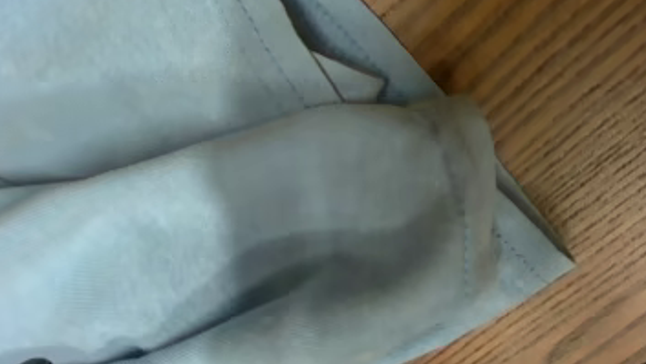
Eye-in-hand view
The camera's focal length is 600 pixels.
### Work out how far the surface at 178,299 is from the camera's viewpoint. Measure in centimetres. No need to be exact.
19

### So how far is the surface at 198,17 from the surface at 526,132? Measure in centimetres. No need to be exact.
10

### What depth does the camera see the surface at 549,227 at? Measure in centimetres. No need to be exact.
17

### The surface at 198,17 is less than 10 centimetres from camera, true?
nope

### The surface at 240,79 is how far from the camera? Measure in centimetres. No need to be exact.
17

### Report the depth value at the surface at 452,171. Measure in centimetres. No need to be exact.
16

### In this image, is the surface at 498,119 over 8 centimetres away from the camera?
yep

